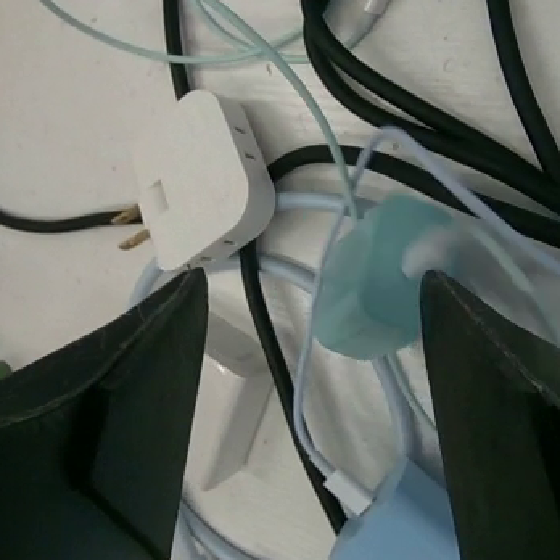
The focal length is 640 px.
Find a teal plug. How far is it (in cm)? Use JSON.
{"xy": [367, 300], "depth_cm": 19.8}
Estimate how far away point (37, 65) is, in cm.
33.6
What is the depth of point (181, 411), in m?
0.122
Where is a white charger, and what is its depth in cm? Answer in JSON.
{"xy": [206, 200], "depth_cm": 23.7}
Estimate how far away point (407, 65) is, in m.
0.228
